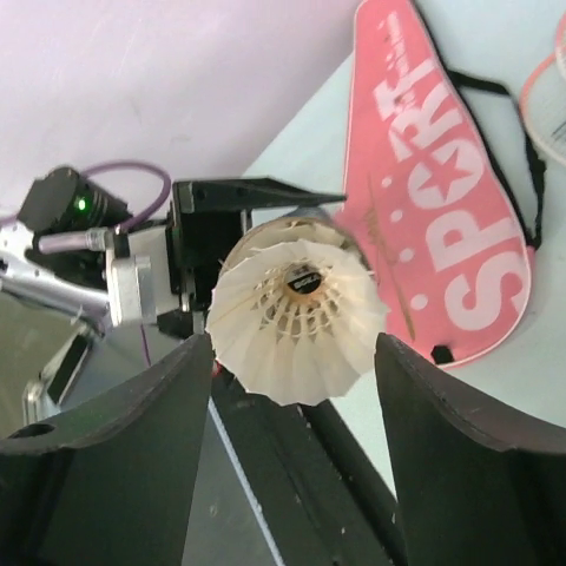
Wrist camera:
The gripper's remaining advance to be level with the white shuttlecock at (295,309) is 3.4 centimetres.
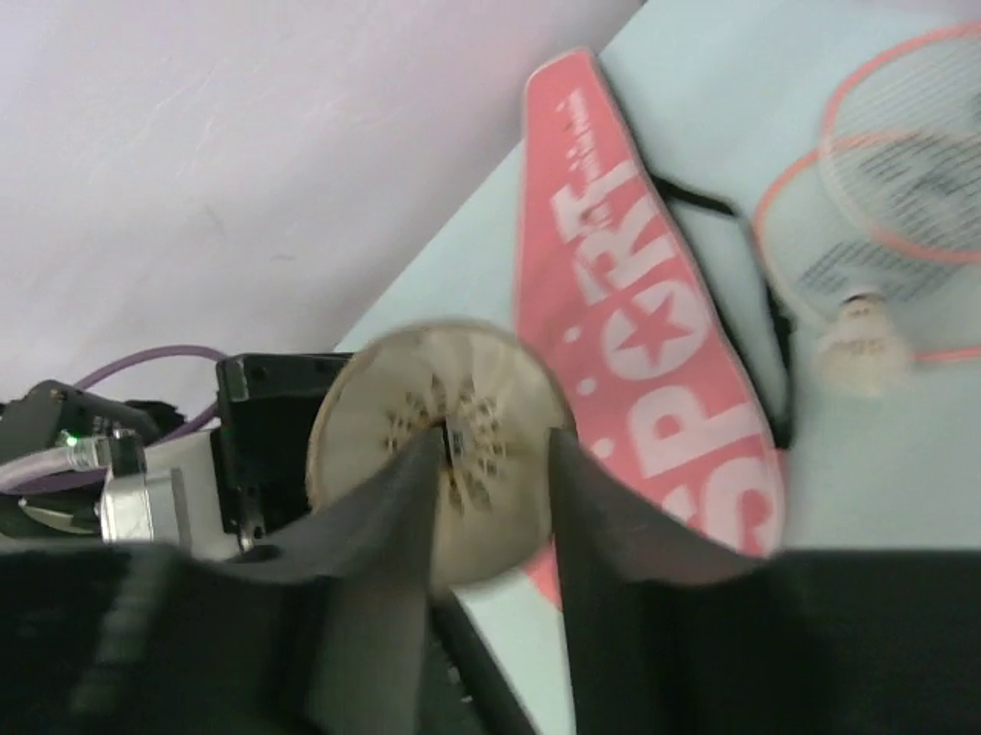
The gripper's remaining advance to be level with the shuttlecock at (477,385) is 1.6 centimetres.
